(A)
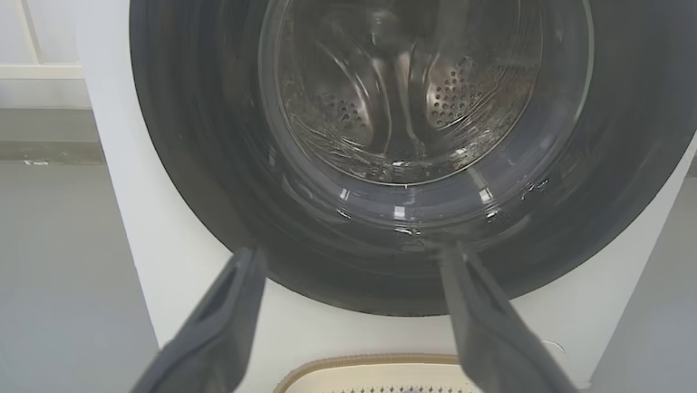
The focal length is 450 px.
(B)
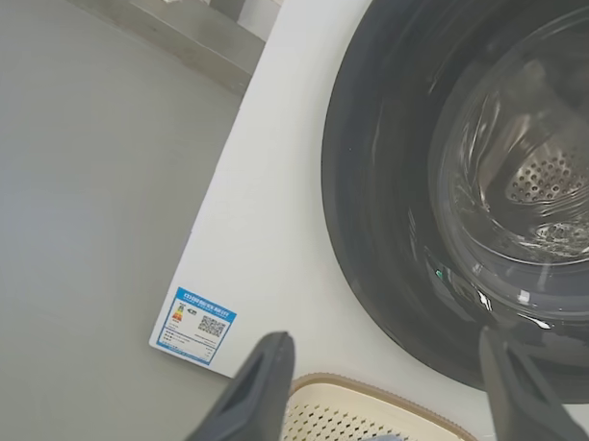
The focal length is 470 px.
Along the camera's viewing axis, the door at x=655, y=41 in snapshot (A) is 35 cm out.
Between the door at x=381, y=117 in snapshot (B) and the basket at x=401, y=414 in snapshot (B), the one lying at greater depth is the basket.
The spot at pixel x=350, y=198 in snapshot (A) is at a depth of 47 cm.
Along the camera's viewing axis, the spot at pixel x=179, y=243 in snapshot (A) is 47 cm out.
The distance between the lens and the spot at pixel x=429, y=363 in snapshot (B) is 48 cm.
